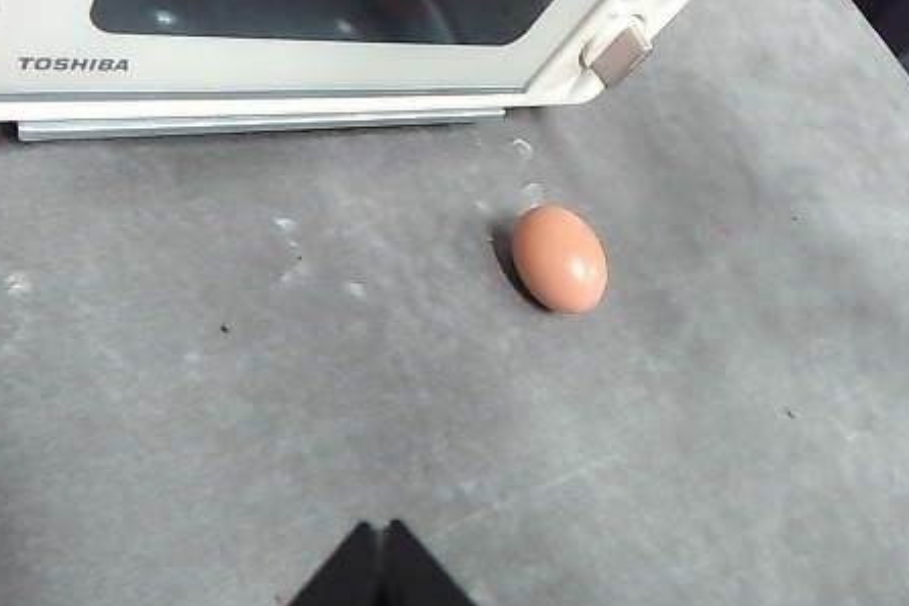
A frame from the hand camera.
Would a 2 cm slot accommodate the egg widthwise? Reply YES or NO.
NO.
